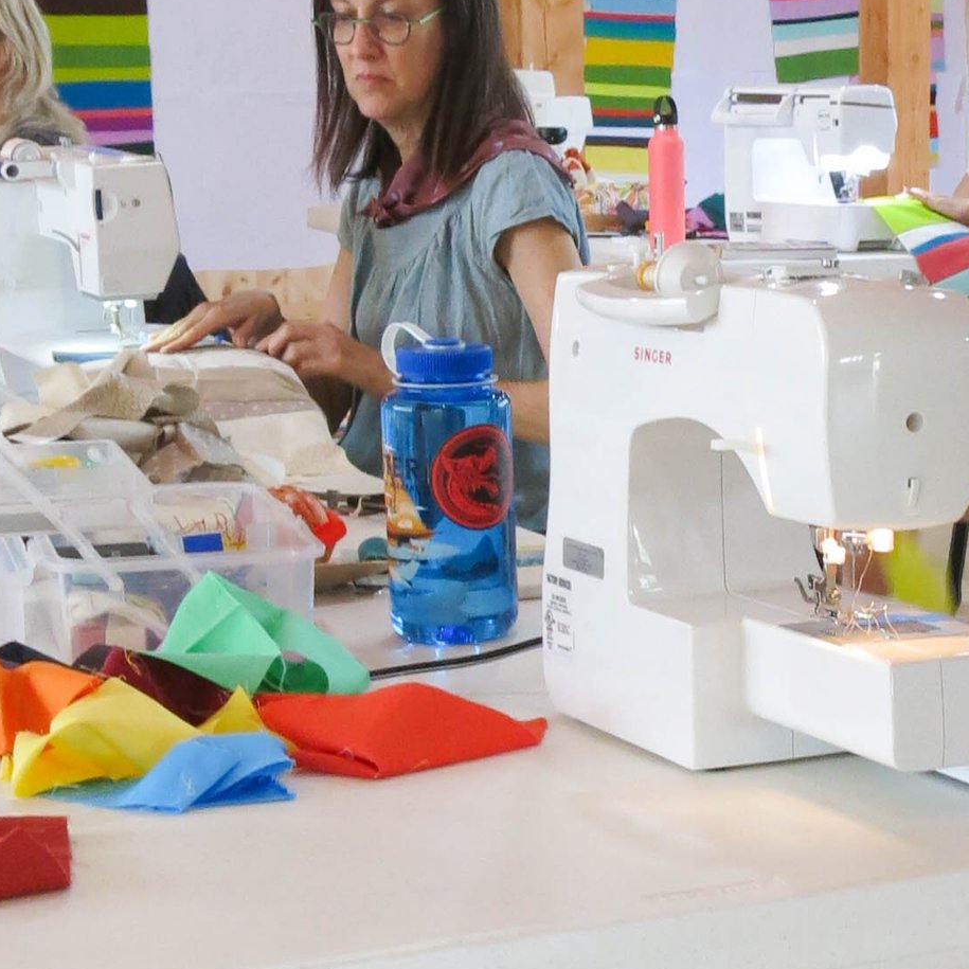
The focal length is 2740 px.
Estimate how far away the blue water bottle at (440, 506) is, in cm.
191.6
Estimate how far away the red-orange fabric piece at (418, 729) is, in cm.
157.3
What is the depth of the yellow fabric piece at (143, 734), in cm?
148.8
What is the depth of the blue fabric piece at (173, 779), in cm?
147.5
